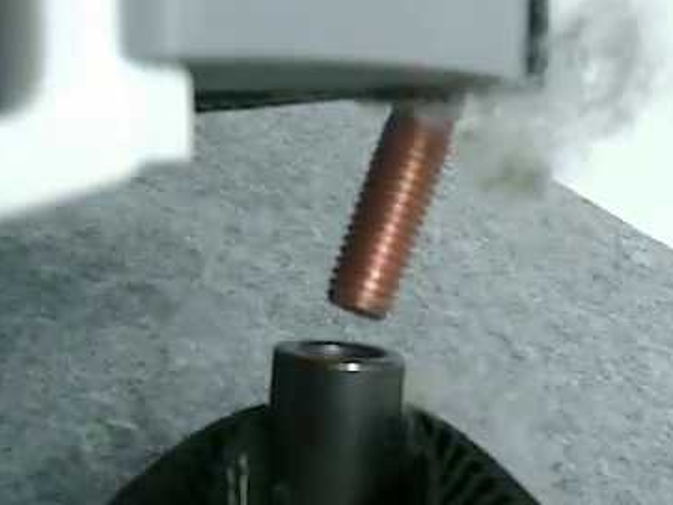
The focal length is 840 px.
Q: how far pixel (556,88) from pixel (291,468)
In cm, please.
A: 6.2
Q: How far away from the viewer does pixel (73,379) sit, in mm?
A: 259
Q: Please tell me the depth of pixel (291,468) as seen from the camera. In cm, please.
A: 11.7
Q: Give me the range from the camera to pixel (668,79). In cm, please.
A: 42.1
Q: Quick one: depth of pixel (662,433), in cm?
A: 32.6
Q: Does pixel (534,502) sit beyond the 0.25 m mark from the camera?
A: No.
